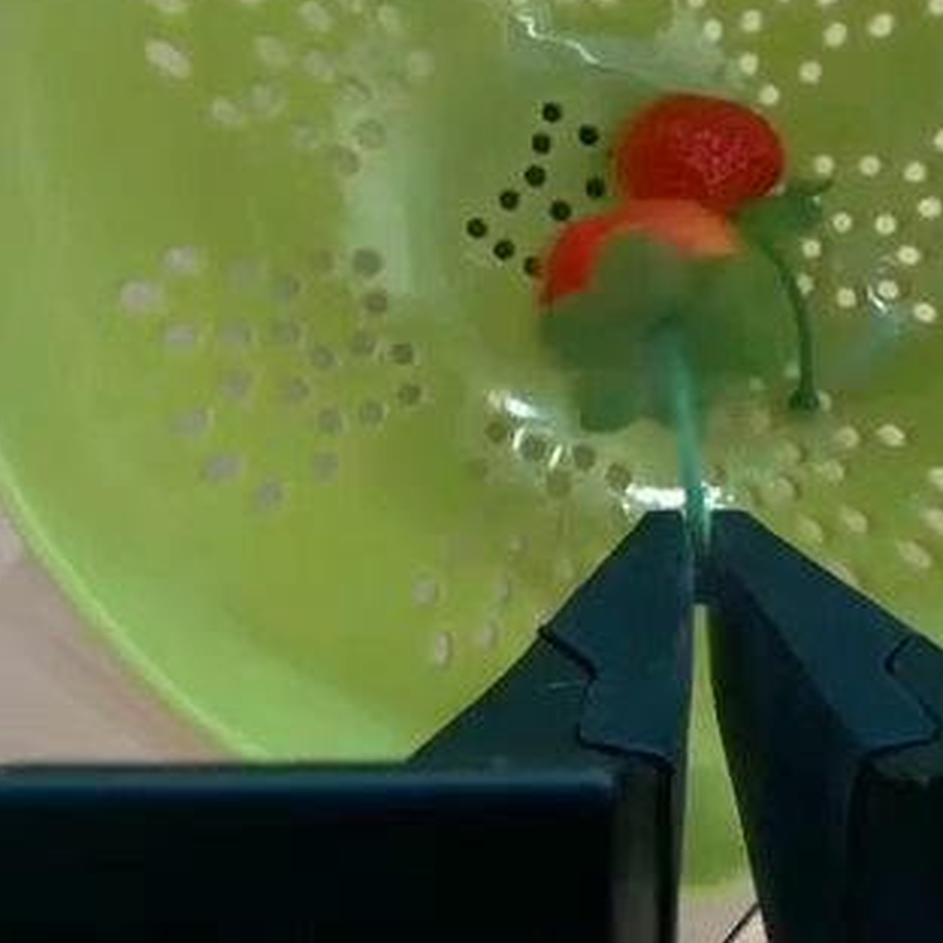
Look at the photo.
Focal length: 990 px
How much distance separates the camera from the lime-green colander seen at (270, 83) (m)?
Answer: 0.13 m
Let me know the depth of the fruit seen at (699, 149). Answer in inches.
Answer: 6 in
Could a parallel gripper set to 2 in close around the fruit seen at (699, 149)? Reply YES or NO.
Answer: YES
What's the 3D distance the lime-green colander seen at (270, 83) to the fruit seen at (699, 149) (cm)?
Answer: 6 cm
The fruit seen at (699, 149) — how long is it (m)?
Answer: 0.03 m
